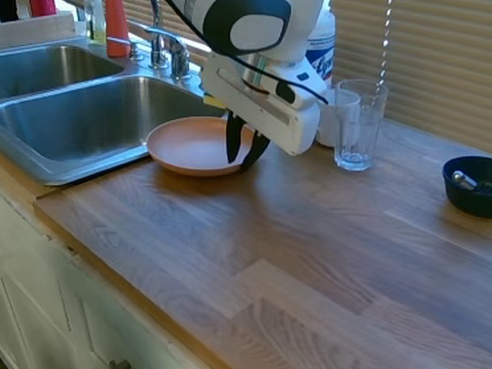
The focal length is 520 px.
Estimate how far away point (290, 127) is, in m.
0.710
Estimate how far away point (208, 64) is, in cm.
76.4
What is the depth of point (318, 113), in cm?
70.4
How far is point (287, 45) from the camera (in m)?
0.651
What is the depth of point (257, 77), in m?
0.680
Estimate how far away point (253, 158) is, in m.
0.793
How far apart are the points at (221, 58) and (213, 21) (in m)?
0.179
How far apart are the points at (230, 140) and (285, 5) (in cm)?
26.6
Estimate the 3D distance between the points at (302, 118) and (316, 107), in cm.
3.4
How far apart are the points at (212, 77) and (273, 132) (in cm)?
13.0
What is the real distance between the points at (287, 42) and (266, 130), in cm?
13.6
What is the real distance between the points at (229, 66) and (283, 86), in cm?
11.1
